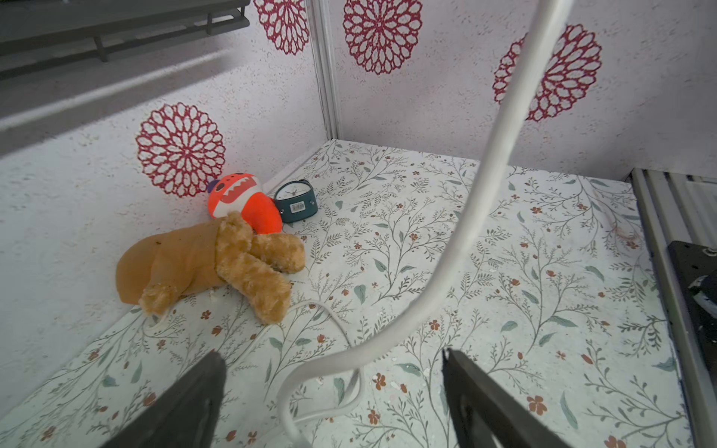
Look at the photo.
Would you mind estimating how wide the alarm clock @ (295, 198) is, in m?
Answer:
0.084
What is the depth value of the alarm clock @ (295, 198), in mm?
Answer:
520
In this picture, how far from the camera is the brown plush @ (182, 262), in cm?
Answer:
37.7
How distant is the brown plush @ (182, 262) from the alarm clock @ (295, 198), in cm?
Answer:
22.5
